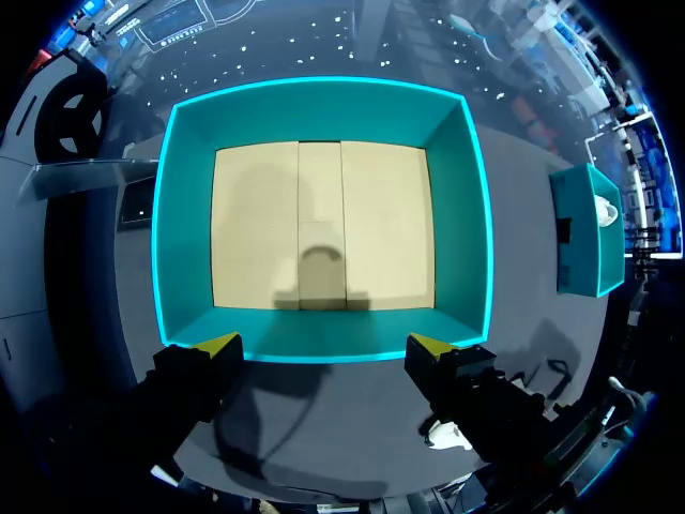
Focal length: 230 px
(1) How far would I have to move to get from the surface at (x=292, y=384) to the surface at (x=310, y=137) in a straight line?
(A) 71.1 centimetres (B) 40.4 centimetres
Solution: B
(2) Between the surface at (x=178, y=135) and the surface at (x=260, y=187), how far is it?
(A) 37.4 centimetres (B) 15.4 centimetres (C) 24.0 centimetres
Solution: B
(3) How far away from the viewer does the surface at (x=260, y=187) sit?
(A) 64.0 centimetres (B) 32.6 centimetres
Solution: B
